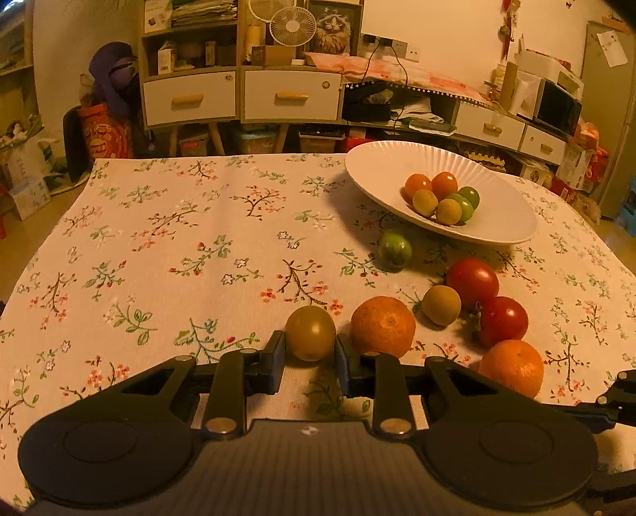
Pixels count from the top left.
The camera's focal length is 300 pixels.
**Question:** camera to point (283, 97) distance pls
**Answer:** About 0.961m

**Question:** Has point (146, 79) got more than 1.9m of space between it and the camera?
**Answer:** No

**Question:** Need depth of point (386, 197) from the camera.
**Answer:** About 0.272m

**Question:** Need to know if point (168, 246) is further from the camera than point (242, 48).
**Answer:** No

**Question:** Hey, which is nearer the camera, point (268, 265) or point (232, 102)?
**Answer:** Point (268, 265)

